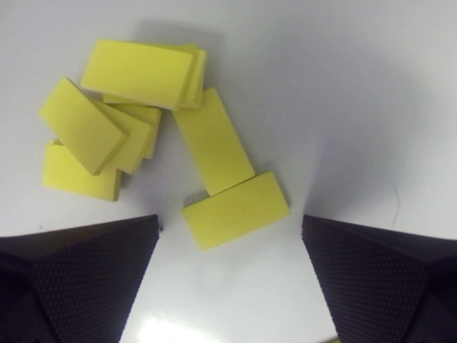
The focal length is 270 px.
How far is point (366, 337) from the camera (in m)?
0.061
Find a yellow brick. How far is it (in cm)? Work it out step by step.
Location: (251, 205)
Edge pixels: (191, 231), (281, 192)
Size in pixels = √((281 - 191)² + (231 - 192)²) = 98 px
Physical size ≈ 4.1 cm
Distance from the camera = focal length × physical size / size in pixels = 270 × 4.1 / 98 = 11.3 cm
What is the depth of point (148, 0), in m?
0.124
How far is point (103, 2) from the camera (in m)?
0.125
